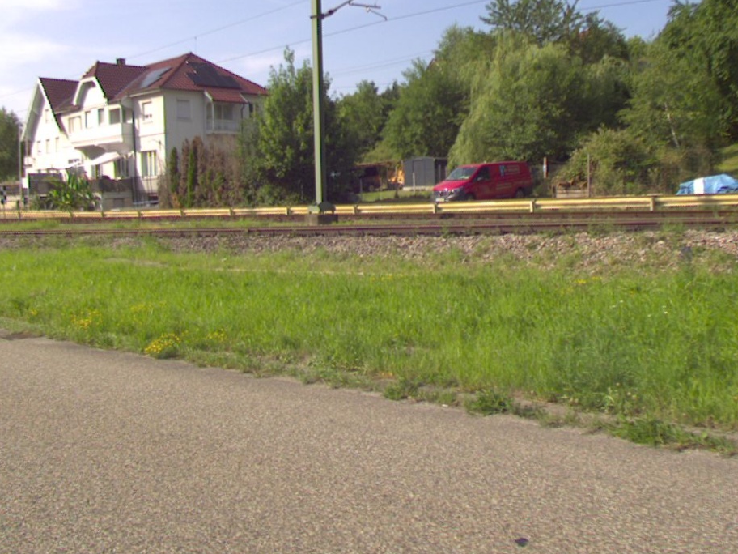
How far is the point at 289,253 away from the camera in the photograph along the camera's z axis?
16.5 meters

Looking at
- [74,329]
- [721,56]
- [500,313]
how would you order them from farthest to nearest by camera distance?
[721,56] → [74,329] → [500,313]

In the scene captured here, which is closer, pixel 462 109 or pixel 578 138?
pixel 578 138

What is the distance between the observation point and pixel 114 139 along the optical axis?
199ft

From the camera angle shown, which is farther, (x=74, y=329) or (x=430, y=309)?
(x=74, y=329)

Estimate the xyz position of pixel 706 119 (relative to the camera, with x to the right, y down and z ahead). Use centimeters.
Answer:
(1545, -701, 3697)

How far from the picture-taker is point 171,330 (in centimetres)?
937

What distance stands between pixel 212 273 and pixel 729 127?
3473 cm

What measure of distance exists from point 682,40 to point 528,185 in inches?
537

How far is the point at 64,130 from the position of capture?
69.3 meters

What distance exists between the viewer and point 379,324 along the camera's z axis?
29.4ft

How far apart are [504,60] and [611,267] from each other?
3301 cm

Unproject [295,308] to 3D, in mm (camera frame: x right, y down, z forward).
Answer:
(-912, 371, 10030)

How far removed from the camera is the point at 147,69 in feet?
222

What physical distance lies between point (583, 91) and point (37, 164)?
55406 millimetres

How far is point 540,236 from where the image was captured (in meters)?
15.0

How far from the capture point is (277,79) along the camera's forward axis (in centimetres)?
4080

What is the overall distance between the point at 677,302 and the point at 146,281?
864cm

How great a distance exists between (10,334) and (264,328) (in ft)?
13.9

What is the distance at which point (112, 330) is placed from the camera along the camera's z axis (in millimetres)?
10181

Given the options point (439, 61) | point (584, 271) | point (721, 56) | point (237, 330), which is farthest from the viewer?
point (439, 61)

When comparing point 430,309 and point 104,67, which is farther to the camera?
point 104,67

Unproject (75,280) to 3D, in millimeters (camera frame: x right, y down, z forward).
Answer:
(-5413, 67, 14778)
